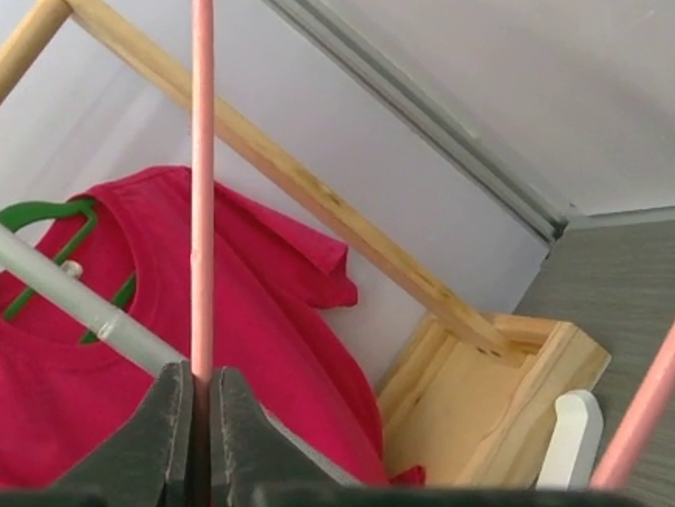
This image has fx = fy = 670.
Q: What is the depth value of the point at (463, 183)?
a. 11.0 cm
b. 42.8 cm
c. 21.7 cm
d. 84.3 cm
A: d
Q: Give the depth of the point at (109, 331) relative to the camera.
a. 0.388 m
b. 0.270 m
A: a
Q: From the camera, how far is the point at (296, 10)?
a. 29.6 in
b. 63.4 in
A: a
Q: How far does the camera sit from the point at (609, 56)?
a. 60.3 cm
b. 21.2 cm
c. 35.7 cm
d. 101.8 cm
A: a
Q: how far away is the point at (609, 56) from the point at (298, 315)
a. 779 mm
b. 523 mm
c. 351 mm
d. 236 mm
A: c
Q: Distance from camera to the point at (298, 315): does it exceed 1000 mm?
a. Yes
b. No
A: b
